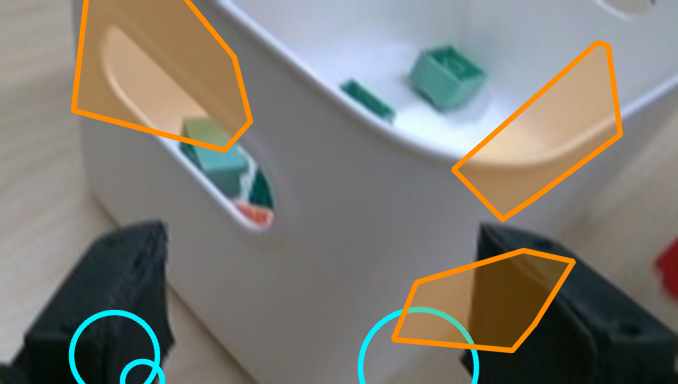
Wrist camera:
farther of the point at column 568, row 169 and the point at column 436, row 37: The point at column 436, row 37
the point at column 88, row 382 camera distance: 6.5 cm
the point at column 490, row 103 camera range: 40.8 cm
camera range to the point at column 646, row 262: 36.6 cm
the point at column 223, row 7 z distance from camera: 15.4 cm
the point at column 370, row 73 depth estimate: 40.1 cm
